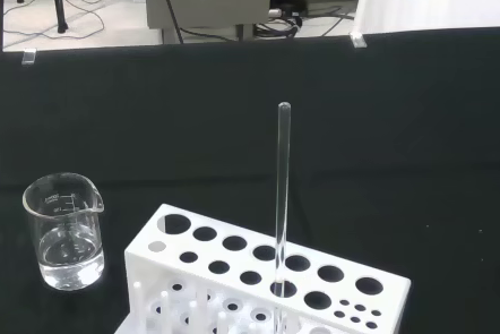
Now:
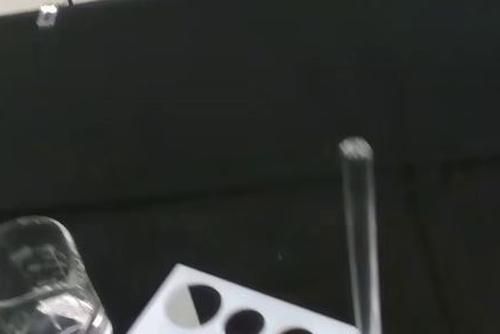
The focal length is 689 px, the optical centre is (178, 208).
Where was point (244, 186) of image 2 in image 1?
[188, 180]
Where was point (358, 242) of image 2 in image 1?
[283, 155]
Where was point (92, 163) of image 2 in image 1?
[77, 160]
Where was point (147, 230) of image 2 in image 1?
[122, 203]
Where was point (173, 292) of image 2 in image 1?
[161, 217]
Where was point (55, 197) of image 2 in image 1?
hidden
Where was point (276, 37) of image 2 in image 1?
[206, 90]
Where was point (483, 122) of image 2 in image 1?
[340, 153]
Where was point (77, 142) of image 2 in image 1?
[65, 145]
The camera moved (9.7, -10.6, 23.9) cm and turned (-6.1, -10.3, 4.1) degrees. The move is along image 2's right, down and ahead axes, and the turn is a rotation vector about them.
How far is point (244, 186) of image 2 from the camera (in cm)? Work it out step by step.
In image 1: (188, 180)
Lens distortion: small
With the camera's turn undone = (188, 180) rotated by (6.1, 10.3, -4.1) degrees = (310, 99)
Disparity in y = 99 - 186 = -87 px
Pixels from centre = 99 - 208 = -109 px
Depth = (focal length × move down - pixels from centre × move ahead) / disparity = (689 × (-10.6) - (-109) × 23.9) / (-87) = (-7303.4 - (-2605.1)) / (-87) = -4698.3 / (-87) = 54.0 cm
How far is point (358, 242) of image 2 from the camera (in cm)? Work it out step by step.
In image 1: (283, 155)
Lens distortion: small
With the camera's turn undone = (283, 155) rotated by (6.1, 10.3, -4.1) degrees = (410, 64)
Disparity in y = 64 - 242 = -178 px
Pixels from centre = 64 - 208 = -144 px
Depth = (focal length × move down - pixels from centre × move ahead) / disparity = (689 × (-10.6) - (-144) × 23.9) / (-178) = (-7303.4 - (-3441.6)) / (-178) = -3861.8 / (-178) = 21.7 cm
